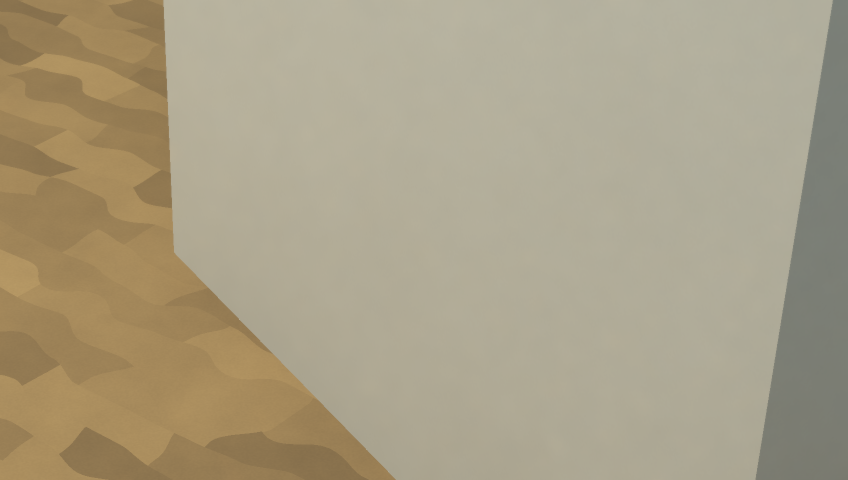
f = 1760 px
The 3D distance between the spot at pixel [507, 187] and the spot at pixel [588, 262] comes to 3.4 cm.
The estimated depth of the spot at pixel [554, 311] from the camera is 43.5 cm.
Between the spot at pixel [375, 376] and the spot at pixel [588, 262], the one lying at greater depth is the spot at pixel [375, 376].
